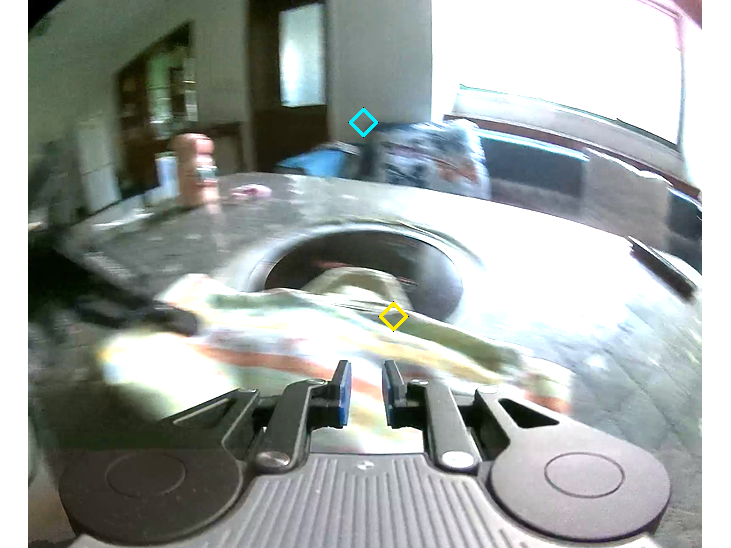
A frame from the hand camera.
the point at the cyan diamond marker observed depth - 197.5 centimeters
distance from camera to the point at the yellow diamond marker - 24.6 centimeters
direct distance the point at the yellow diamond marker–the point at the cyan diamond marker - 211.5 centimeters
